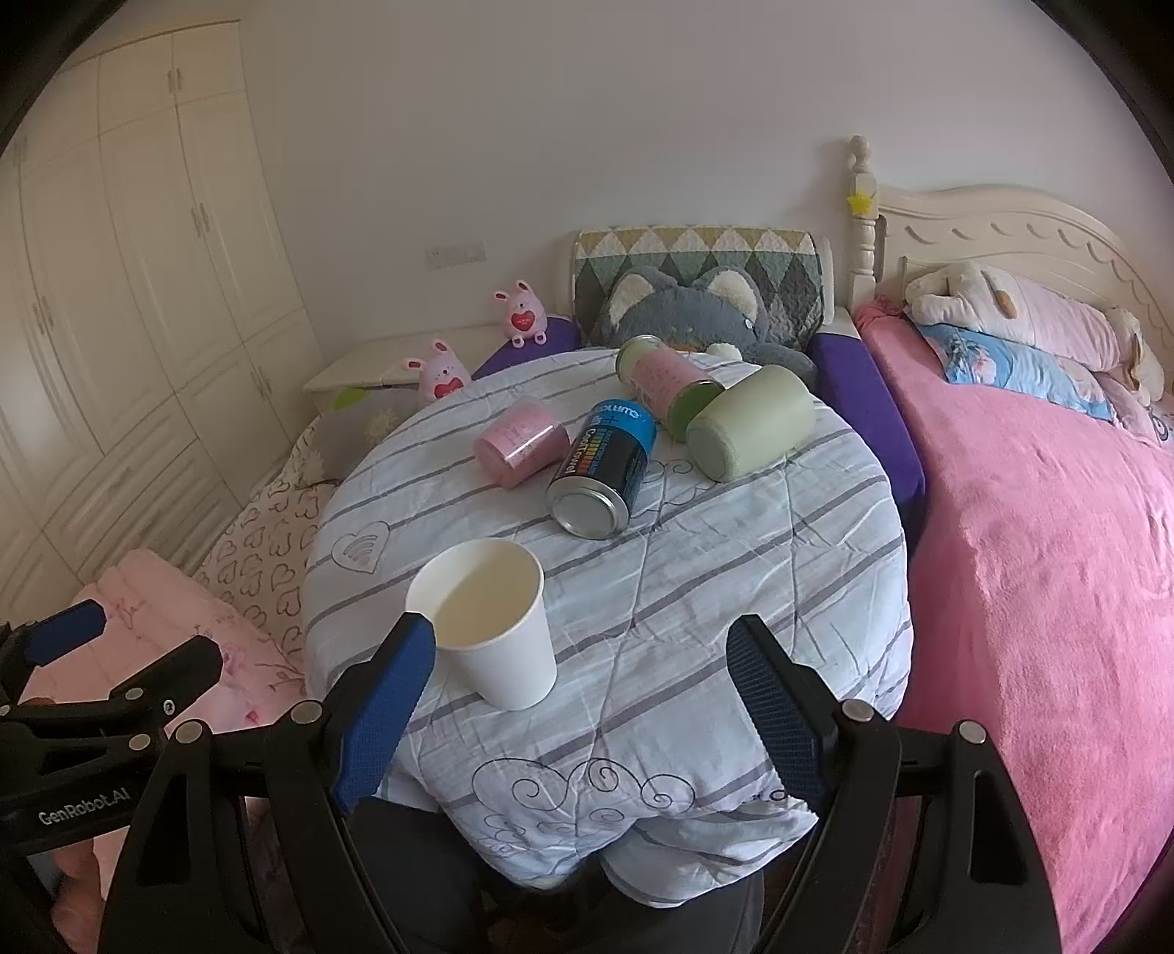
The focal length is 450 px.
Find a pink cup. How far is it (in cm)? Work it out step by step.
Position in the image: (527, 439)
Edges: (488, 473), (554, 417)
Apparent size = sqrt((554 - 488)^2 + (473 - 417)^2) = 87 px
Real size ≈ 7.8 cm
Distance = focal length * real size / apparent size = 450 * 7.8 / 87 = 40.3 cm
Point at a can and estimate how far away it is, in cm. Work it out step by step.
Position in the image: (593, 492)
Edges: (566, 456), (641, 480)
Apparent size = sqrt((641 - 566)^2 + (480 - 456)^2) = 79 px
Real size ≈ 5.9 cm
Distance = focal length * real size / apparent size = 450 * 5.9 / 79 = 33.6 cm
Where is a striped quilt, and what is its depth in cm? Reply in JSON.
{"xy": [642, 763], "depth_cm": 21.5}
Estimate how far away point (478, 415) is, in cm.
52.9
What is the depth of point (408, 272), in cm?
151.4
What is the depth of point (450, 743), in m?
0.241
